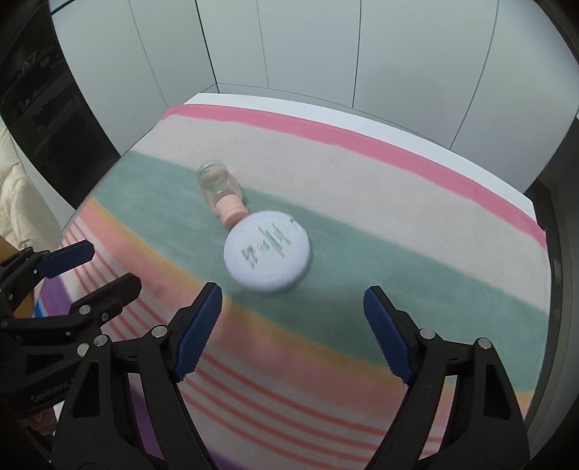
Now find how far the round white compact at [266, 252] is from the striped cloth at [292, 384]. Give it in inches.
About 3.3 inches
Find the distance between the striped cloth and the camera. Give it in inches.
About 4.3 inches
Determine whether the round white compact is narrower than 0.9 inches. (yes/no)
No
